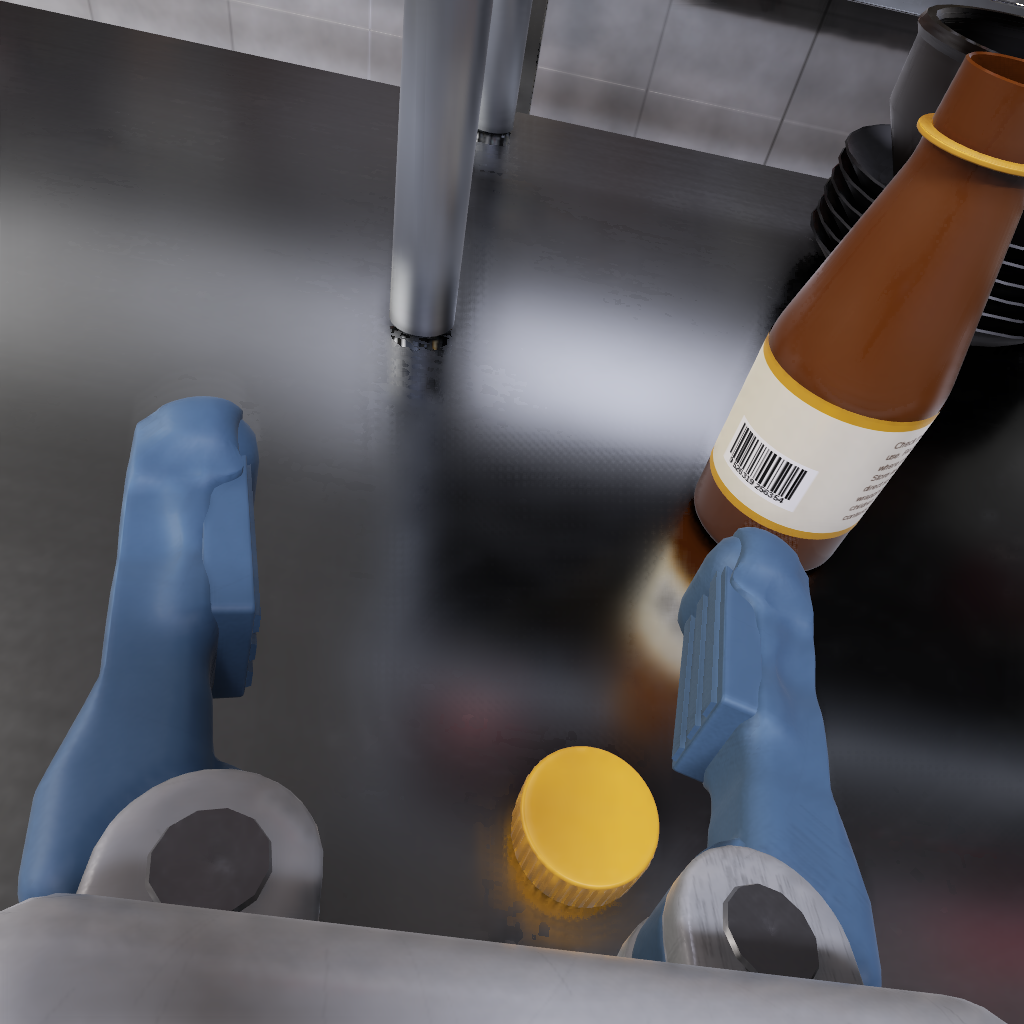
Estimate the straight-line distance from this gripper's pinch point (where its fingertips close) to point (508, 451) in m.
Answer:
0.190

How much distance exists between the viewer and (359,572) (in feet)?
0.842

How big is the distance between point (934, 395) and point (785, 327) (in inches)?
1.94

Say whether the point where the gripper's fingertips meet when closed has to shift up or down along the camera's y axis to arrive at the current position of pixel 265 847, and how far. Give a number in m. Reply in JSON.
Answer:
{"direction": "down", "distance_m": 0.027}

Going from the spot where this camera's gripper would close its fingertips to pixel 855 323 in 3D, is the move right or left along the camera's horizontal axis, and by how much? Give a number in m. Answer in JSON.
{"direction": "right", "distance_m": 0.106}

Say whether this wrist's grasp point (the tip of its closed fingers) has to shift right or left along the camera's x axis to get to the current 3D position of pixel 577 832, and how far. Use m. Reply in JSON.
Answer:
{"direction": "right", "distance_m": 0.021}

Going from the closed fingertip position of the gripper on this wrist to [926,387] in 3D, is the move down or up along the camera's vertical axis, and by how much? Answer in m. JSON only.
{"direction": "up", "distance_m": 0.039}

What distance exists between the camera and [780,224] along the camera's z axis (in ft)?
1.696

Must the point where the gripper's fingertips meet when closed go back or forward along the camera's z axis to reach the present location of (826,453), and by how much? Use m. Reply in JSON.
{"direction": "forward", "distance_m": 0.119}

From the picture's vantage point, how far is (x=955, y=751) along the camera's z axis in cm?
24.6

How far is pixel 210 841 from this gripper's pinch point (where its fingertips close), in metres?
0.071

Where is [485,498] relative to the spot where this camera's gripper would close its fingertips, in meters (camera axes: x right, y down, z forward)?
(-0.006, -0.006, 0.168)

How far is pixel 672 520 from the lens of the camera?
299mm

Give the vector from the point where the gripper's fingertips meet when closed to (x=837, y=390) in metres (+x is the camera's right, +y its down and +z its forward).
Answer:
(0.104, -0.038, 0.105)

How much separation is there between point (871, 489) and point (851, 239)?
3.30 inches

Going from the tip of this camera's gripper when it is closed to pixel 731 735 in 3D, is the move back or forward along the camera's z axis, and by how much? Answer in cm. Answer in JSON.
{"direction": "back", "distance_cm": 2.7}

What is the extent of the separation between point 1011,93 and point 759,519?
141 millimetres

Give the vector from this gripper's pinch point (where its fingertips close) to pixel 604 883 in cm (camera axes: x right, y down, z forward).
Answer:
(2.7, 9.1, 6.1)

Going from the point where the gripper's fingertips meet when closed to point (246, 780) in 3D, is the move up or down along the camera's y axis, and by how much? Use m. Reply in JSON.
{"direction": "down", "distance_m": 0.023}

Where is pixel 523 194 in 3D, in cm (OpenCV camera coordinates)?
(0.7, -20.7, 48.3)
